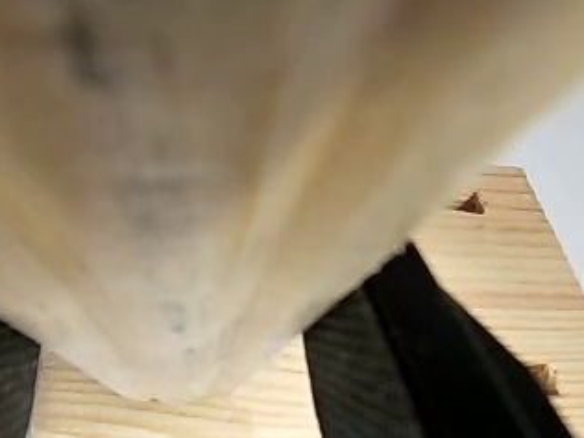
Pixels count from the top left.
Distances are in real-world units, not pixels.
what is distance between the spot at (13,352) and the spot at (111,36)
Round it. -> 4 centimeters
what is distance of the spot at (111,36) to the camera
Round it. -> 5 centimeters
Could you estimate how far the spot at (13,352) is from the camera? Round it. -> 7 centimeters
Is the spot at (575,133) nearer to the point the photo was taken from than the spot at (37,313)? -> No
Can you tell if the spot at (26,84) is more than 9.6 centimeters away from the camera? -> No
